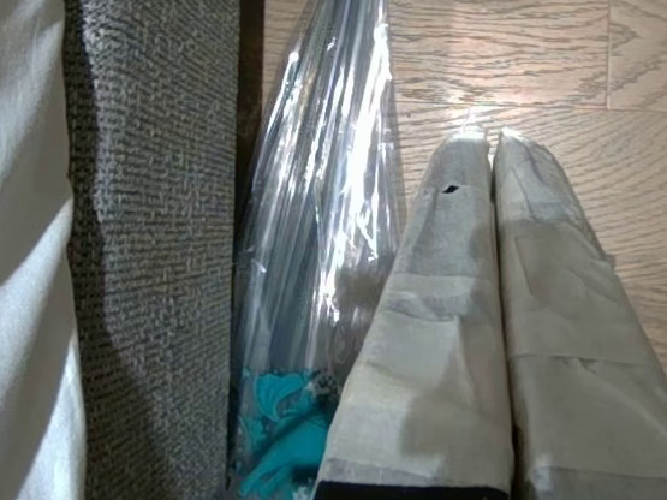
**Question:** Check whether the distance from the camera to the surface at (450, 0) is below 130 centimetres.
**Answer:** Yes

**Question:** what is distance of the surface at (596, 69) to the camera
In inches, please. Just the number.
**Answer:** 23

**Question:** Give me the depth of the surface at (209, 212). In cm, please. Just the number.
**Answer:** 44

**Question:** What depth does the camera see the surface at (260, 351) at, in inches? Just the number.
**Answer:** 21

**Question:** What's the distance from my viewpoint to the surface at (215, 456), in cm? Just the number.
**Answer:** 47

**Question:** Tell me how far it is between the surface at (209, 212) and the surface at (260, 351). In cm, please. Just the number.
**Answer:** 14

